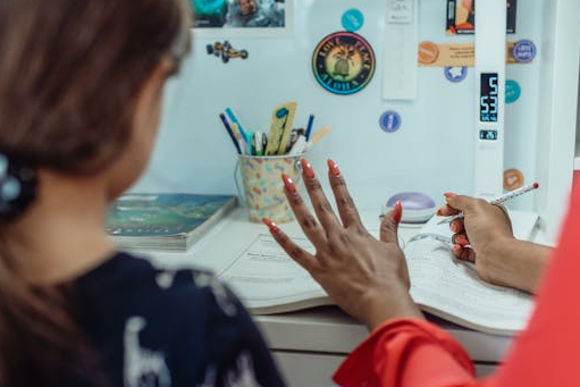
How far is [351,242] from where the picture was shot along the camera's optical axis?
81 centimetres

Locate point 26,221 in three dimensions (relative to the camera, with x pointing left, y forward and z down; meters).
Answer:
(0.17, 0.49, 0.02)

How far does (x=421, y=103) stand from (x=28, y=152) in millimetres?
915

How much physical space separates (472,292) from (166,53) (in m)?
0.48

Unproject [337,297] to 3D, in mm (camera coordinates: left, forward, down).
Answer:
(-48, 780, 105)

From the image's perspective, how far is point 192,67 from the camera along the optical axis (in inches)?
52.0

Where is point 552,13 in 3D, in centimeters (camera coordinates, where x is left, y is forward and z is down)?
(-38, 113, -26)

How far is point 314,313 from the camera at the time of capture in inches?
32.3

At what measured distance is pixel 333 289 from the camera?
784 mm

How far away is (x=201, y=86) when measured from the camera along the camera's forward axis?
1.35 metres

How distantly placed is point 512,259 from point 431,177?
1.49 feet

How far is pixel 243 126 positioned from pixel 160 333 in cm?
91

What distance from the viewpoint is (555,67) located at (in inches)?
42.3

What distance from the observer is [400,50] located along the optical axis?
1.27 metres

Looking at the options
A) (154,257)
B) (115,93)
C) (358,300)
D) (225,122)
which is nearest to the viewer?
(115,93)

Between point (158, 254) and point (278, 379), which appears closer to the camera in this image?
point (278, 379)

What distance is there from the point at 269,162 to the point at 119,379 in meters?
0.75

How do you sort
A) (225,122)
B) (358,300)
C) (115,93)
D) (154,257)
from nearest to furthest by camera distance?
(115,93) → (358,300) → (154,257) → (225,122)

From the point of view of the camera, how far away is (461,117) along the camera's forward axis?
1.28 meters

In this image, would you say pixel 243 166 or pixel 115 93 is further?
pixel 243 166

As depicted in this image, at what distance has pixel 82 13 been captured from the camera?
18.3 inches

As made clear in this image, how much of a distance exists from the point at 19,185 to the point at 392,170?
0.93 metres

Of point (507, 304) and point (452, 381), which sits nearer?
point (452, 381)
